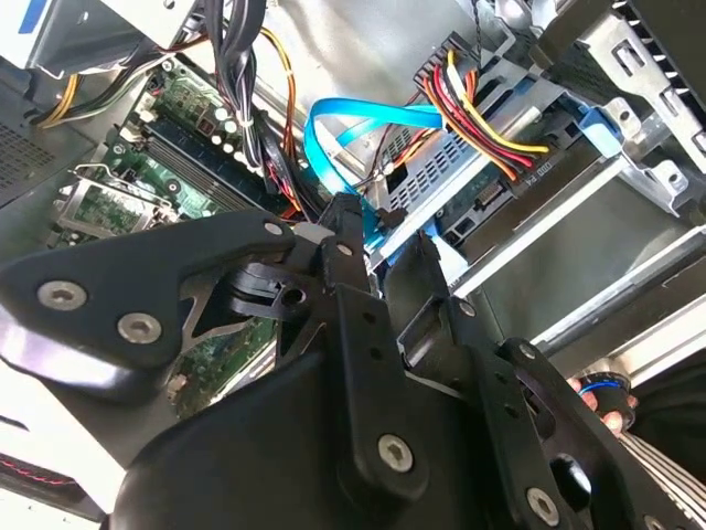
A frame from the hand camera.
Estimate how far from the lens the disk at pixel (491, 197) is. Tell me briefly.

That's 7.1 inches.

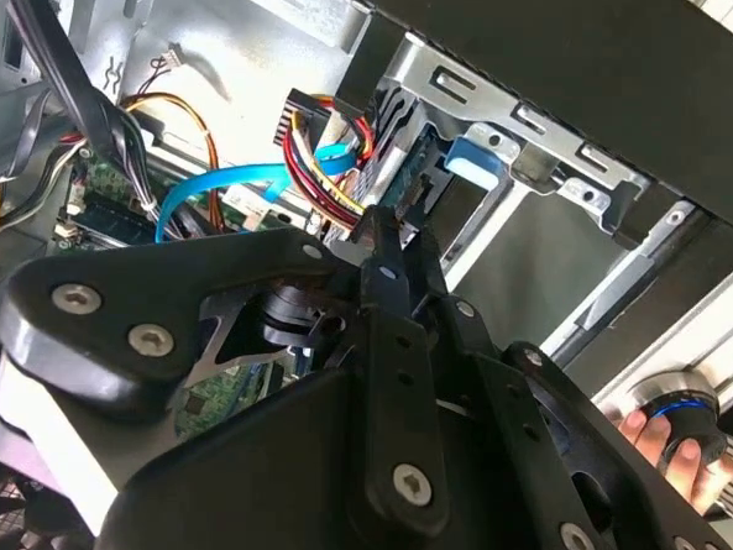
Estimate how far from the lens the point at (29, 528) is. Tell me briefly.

That's 12.6 inches.

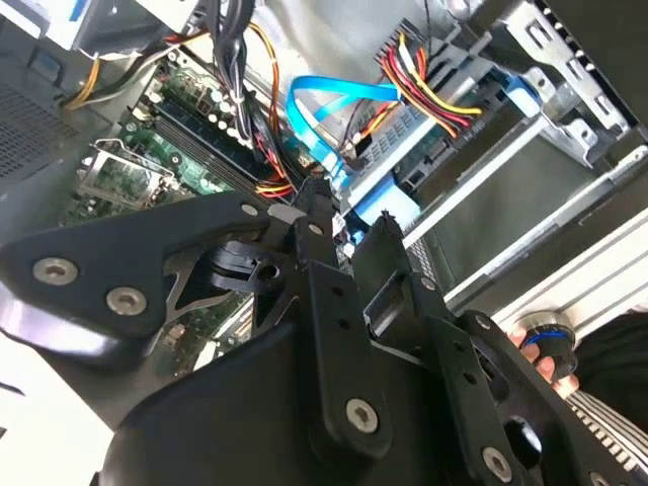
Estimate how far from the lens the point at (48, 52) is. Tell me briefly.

That's 12.4 inches.

